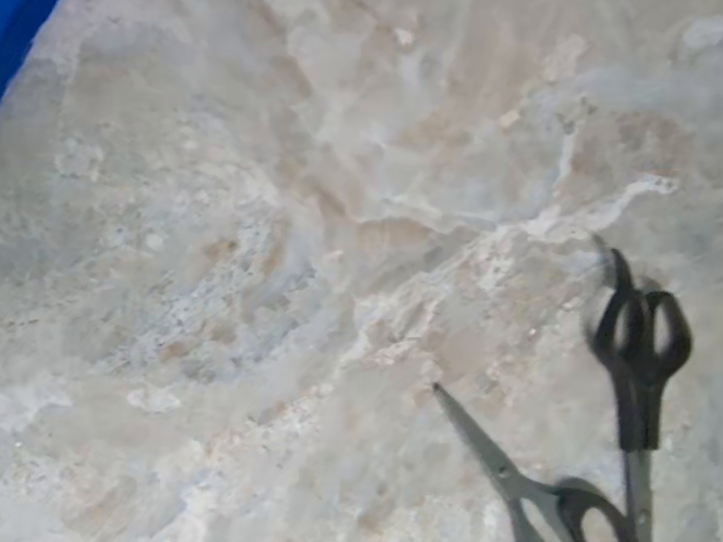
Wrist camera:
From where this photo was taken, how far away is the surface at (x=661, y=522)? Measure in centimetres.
33.0 centimetres
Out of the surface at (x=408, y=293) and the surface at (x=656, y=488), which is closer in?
the surface at (x=408, y=293)
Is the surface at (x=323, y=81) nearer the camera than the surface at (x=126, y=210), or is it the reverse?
the surface at (x=126, y=210)
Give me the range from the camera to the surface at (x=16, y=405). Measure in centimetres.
16.8 centimetres
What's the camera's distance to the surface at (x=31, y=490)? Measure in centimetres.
16.8 centimetres
